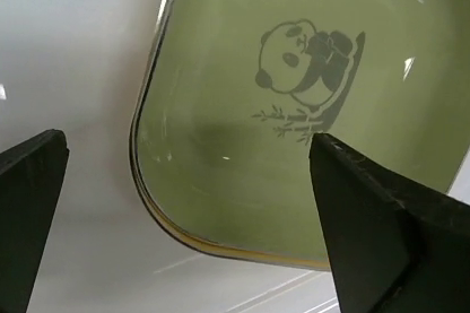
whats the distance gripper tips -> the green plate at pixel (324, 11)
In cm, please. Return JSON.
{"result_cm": 9.2}

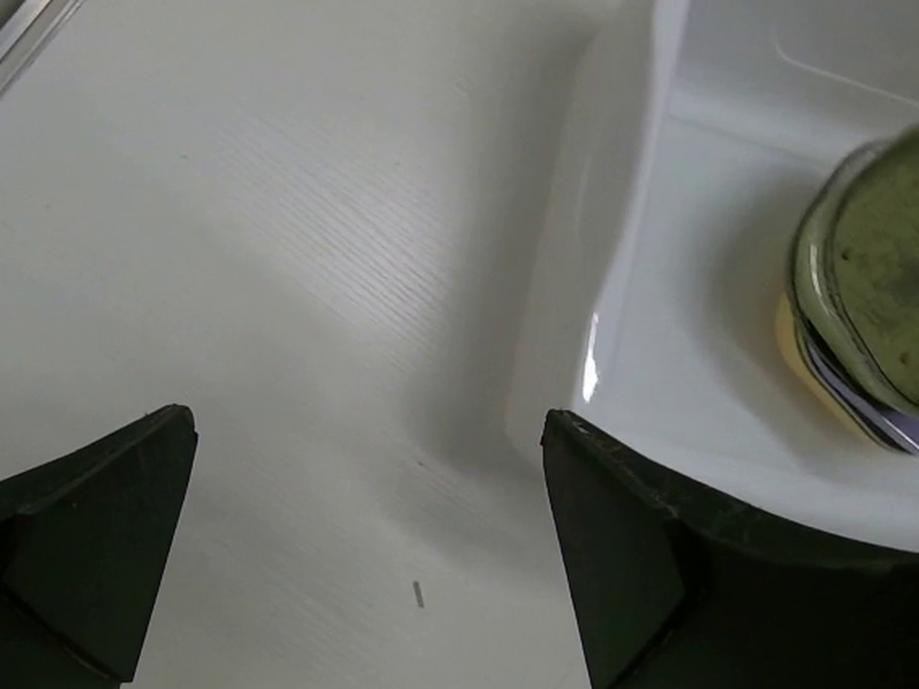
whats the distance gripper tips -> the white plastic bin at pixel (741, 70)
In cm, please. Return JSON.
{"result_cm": 37.2}

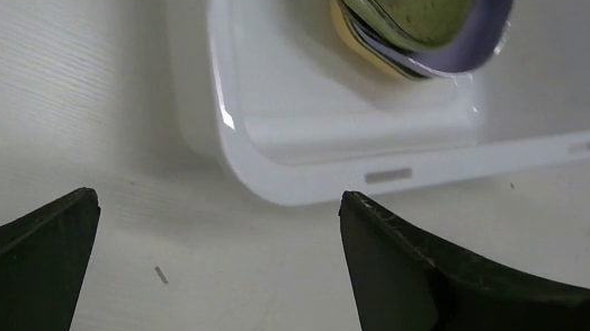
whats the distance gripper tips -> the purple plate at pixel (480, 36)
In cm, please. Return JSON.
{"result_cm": 36.9}

